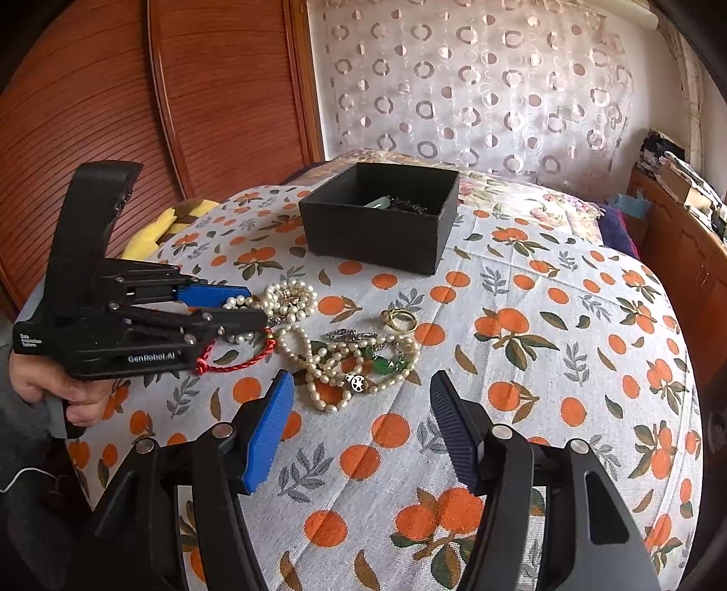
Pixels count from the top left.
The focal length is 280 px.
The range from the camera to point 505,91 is 126 cm.
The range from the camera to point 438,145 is 177 cm.
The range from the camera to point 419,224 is 20 cm.
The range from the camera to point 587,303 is 19 cm.
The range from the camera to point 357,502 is 12 cm.
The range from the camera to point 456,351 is 18 cm.
